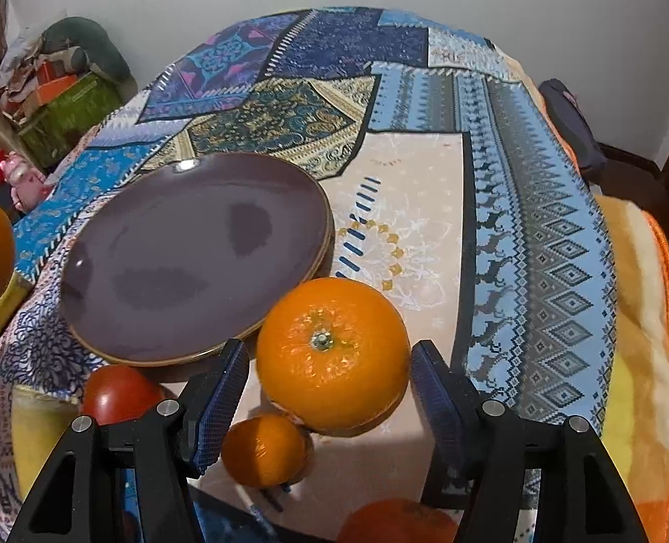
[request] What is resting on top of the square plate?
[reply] The plate is round, and it's empty.
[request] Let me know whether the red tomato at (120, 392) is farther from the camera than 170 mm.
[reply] no
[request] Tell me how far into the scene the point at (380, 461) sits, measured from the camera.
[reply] 112 mm
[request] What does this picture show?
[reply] A black two-fingered gripper reaches toward a large orange fruit on a patterned patchwork cloth, with a dark plate, a red tomato and other fruit nearby.
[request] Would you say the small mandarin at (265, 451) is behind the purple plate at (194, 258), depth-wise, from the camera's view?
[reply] no
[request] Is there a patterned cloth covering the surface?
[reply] Yes, there is.
